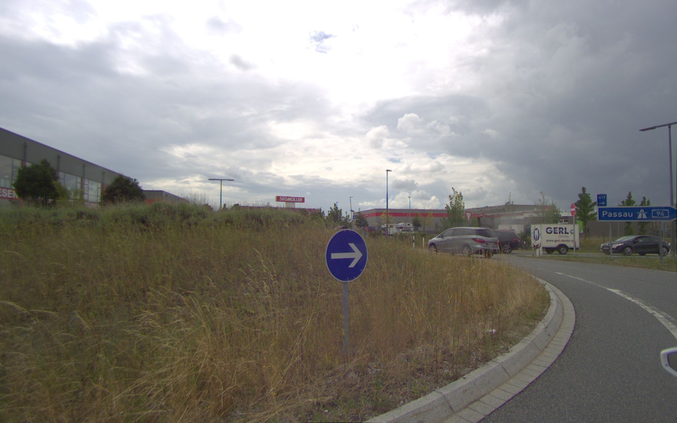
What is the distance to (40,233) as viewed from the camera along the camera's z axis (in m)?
6.50

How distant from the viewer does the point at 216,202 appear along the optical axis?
11732 millimetres

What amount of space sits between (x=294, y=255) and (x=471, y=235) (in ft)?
44.1

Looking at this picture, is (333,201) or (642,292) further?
(333,201)

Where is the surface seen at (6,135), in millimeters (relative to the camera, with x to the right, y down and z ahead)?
(-36573, -8255, 37904)

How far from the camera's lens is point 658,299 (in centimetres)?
700

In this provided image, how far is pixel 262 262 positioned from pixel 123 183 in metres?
57.3

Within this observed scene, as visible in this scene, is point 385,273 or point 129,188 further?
point 129,188

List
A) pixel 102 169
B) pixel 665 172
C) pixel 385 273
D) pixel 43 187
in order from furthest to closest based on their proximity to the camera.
pixel 102 169, pixel 43 187, pixel 665 172, pixel 385 273

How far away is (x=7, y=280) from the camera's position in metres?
4.66

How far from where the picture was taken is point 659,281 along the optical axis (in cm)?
945

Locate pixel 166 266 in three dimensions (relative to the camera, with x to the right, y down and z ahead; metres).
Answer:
(-2.51, 0.73, 4.99)

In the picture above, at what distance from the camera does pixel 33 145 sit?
4244 cm

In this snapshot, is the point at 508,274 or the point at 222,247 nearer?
the point at 222,247

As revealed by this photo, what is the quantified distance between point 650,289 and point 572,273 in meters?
2.57

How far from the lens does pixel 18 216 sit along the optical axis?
7358 millimetres

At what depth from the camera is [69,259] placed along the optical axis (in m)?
5.54

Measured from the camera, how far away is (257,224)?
9.90 meters

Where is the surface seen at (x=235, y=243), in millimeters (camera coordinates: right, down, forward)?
(-2069, 555, 6777)

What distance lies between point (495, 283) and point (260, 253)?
5114 mm

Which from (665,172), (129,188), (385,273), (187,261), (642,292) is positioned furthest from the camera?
(129,188)

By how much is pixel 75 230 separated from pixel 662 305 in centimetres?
1121

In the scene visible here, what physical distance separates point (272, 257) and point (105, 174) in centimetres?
6832
